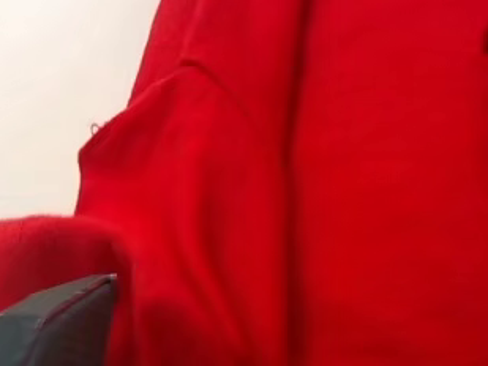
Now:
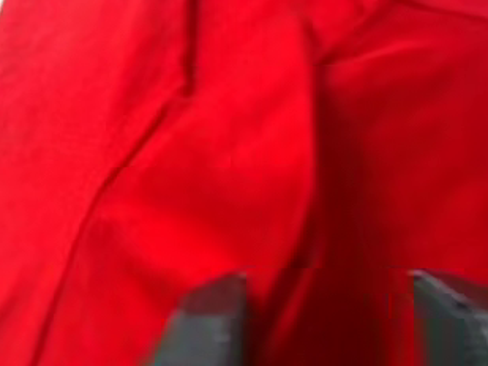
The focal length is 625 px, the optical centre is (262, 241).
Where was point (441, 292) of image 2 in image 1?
on the gripper
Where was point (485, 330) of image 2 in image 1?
on the gripper
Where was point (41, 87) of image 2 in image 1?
[246, 14]
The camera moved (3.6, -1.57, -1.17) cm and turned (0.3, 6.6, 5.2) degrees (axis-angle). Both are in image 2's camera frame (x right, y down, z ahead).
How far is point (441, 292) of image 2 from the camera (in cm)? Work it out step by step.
Same point in image 1: it moves with the camera, so can't triangulate
Depth by eye ~ 8.6 cm
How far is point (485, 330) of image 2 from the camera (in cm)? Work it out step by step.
Same point in image 1: it moves with the camera, so can't triangulate
Depth by eye ~ 7.1 cm
